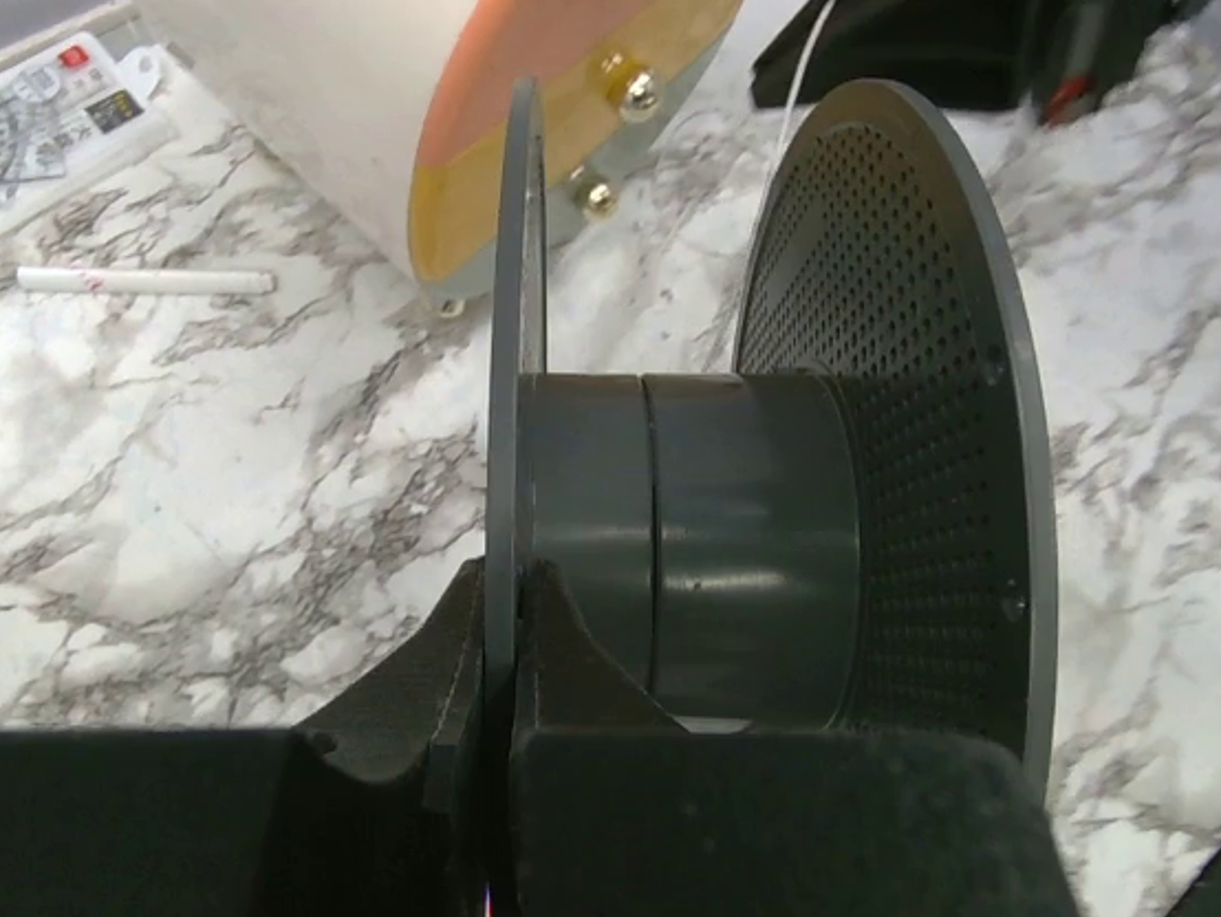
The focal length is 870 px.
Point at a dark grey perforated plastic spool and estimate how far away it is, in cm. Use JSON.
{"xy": [818, 549], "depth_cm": 15.9}
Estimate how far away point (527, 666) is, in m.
0.10
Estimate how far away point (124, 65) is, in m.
0.47
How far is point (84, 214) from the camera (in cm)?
45.1
